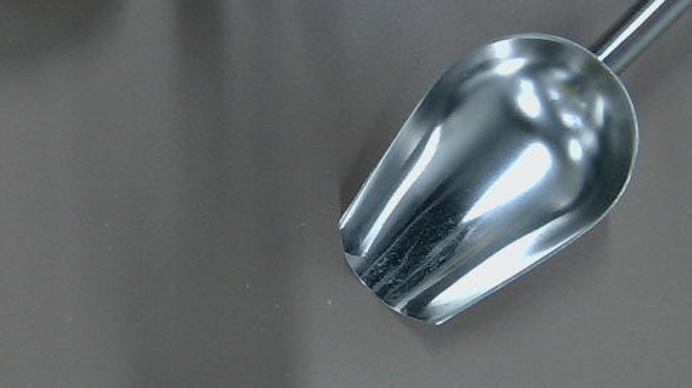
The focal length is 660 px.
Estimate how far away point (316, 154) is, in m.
0.344
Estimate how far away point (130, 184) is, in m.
0.352
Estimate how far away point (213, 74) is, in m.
0.349
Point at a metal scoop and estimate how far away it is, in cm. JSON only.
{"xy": [512, 156], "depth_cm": 31.4}
